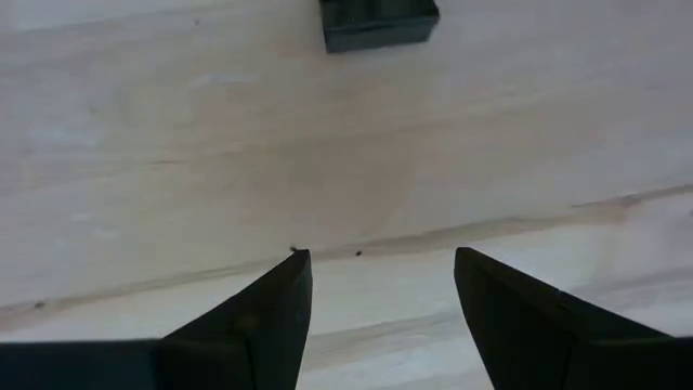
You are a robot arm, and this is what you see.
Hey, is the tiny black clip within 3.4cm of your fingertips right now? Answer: No
